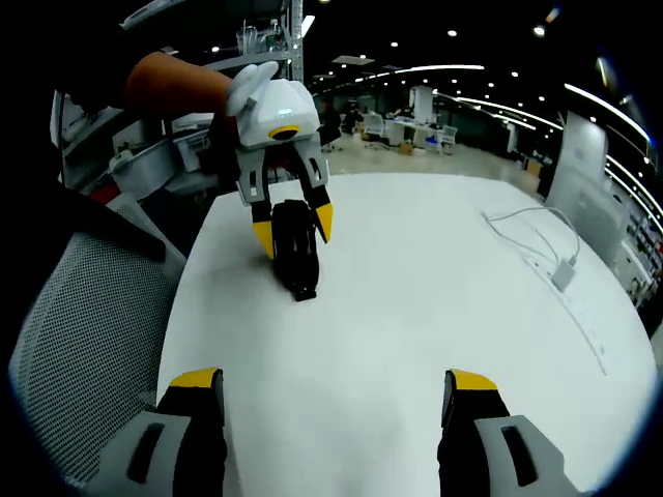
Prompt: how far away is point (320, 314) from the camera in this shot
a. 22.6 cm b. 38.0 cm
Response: a. 22.6 cm

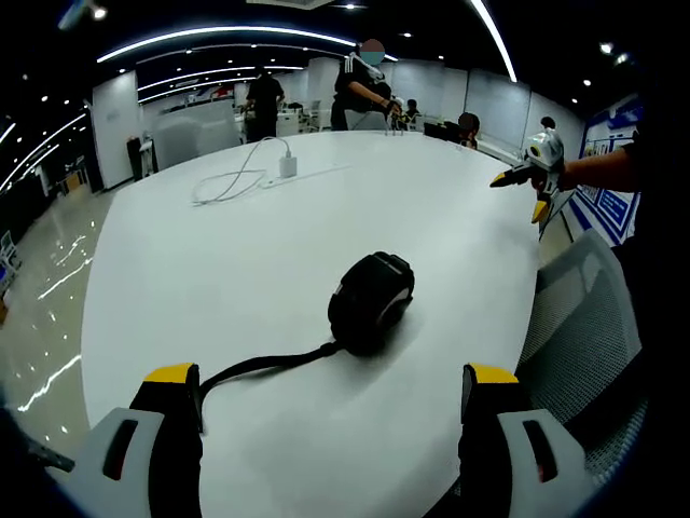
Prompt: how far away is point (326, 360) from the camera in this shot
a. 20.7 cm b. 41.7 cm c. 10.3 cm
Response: a. 20.7 cm

